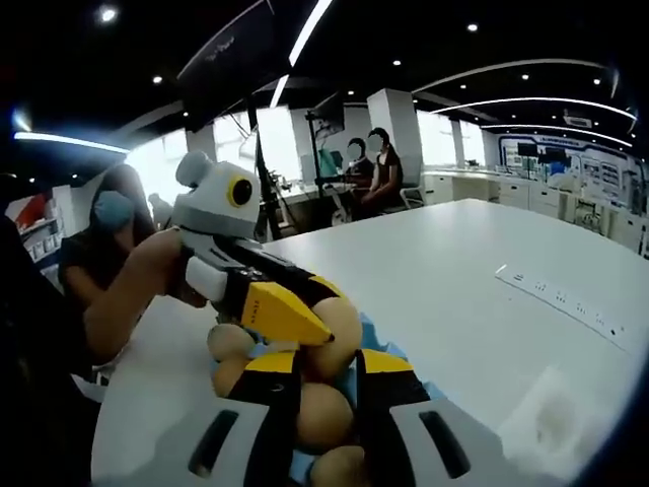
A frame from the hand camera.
How far from the camera would you say point [264, 126] is?
about 3.73 m
What's the distance to point [341, 207] from the camera position?
about 2.18 m
Calculate the distance from point [420, 86] to point [264, 126].
about 3.34 m
